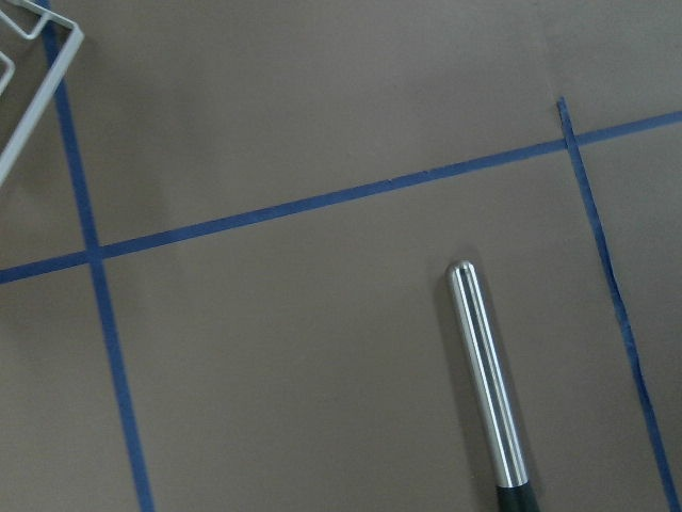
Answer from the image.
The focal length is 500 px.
Q: distance between point [189, 273] and point [665, 198]?
(A) 41.1 cm
(B) 63.5 cm
(C) 26.6 cm
(D) 98.2 cm
(A)
Say the depth of point [296, 60].
(A) 59.4 cm
(B) 40.3 cm
(B)
When you look at this picture and think about how far things are from the camera, which would you say is nearer, point [665, 198] or point [189, 273]?
(A) point [189, 273]
(B) point [665, 198]
(A)
Depth of point [439, 369] from the viewer?
(A) 39.5 cm
(B) 22.8 cm
(C) 13.1 cm
(A)
Compared with point [80, 400], is point [603, 244] closer to the camera?
(A) Yes
(B) No
(B)
What's the range from the camera to point [233, 133]?
(A) 23.0 cm
(B) 112.4 cm
(C) 66.3 cm
(D) 39.1 cm
(D)
